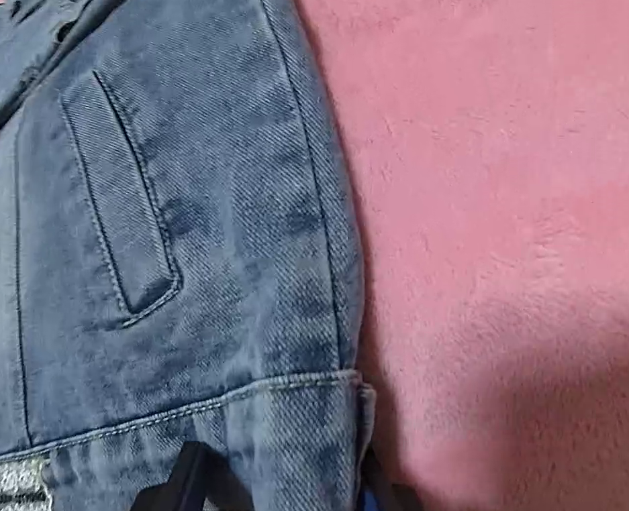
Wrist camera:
Of the two, the spot at (427, 461) and the spot at (15, 308), which is closest to the camera?

the spot at (427, 461)

Of the spot at (391, 143) and the spot at (51, 206), which has the smaller depth?

the spot at (391, 143)

Please report the distance between the lens and the spot at (340, 183).

105 mm

Quick one: depth of the spot at (348, 257)?

99 mm

Depth to the spot at (511, 33), please.

108 mm

The spot at (15, 308) to the spot at (391, 143), how far?

163 mm

In three-dimensional space, how far apart are the spot at (340, 183) and the spot at (348, 257)?

20 mm

